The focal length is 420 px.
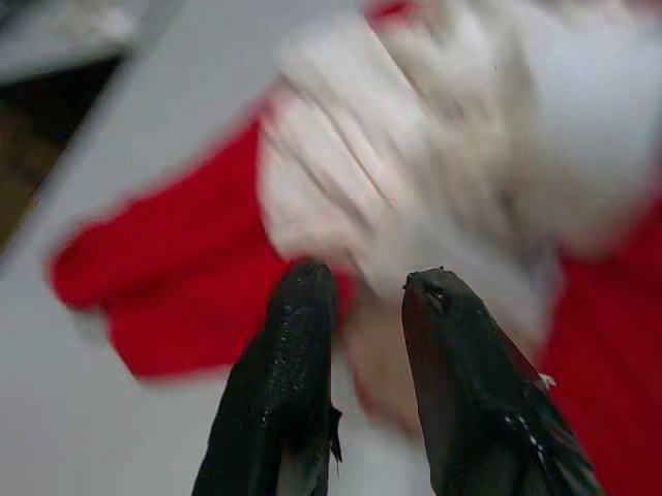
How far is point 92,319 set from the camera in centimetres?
39.4

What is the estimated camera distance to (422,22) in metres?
0.33

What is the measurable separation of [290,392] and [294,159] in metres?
0.29

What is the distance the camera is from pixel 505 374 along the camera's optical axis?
0.06 metres

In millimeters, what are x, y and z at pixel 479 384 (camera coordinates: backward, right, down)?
(-61, 20, 19)

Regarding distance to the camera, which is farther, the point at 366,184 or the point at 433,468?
the point at 366,184

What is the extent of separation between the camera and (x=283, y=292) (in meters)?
0.08

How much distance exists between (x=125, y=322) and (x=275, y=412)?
1.127 ft

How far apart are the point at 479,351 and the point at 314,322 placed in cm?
2.7

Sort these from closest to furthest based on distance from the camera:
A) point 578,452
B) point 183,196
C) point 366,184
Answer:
point 578,452 → point 366,184 → point 183,196

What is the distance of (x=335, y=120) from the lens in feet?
1.06

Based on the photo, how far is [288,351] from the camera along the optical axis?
0.07 meters

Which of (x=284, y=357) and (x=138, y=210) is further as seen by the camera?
(x=138, y=210)

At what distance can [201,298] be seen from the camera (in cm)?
33.1

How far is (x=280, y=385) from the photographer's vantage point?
61 mm

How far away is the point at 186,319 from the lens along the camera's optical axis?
0.33 m

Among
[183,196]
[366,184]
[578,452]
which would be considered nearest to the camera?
[578,452]

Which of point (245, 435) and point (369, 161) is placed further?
point (369, 161)

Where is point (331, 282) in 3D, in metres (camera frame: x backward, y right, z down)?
(-0.089, -0.001, 0.007)

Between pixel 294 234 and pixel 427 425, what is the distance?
229 mm

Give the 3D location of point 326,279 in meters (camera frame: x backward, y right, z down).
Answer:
(-0.089, -0.002, 0.006)

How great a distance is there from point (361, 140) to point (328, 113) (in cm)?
5.0

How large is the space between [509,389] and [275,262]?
0.26 metres
